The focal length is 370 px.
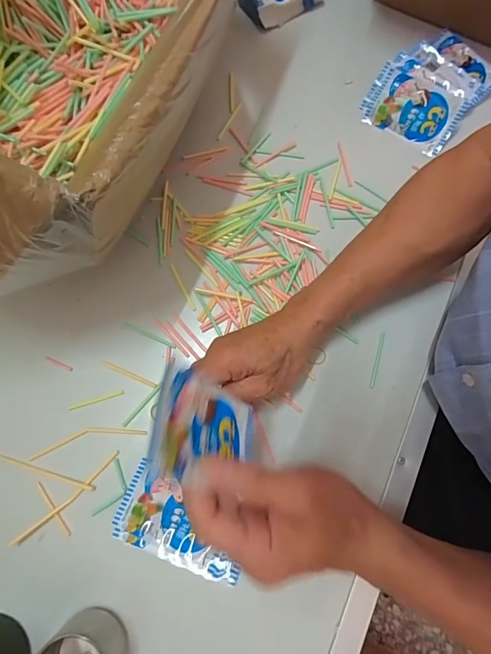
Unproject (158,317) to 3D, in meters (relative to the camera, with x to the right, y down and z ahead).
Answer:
(-0.096, -0.011, 0.409)

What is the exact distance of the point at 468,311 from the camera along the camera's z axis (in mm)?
305

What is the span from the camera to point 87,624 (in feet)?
1.02

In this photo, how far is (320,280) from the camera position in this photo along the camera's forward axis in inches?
14.03

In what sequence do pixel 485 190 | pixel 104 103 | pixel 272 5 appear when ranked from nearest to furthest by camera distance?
1. pixel 485 190
2. pixel 104 103
3. pixel 272 5

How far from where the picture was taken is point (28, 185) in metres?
0.21

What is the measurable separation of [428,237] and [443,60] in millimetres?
322

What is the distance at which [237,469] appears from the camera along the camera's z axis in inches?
9.27

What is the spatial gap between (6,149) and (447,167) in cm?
38.8

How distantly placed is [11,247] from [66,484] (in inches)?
9.48

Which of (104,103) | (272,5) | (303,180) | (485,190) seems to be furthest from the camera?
(272,5)

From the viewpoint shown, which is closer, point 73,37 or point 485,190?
point 485,190

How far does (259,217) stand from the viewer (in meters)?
0.43

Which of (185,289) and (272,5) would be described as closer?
(185,289)

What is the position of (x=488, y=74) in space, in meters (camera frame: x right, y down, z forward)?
(0.311, -0.323, 0.474)

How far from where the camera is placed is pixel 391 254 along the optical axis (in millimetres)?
330

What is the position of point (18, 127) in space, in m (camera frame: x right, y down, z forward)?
(-0.208, -0.183, 0.340)

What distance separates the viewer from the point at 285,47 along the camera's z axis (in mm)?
530

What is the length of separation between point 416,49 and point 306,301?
38.7 centimetres

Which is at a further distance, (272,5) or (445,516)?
(272,5)

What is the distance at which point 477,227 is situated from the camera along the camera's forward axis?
0.33 meters

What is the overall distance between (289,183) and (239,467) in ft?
1.09

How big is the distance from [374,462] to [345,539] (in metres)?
0.15
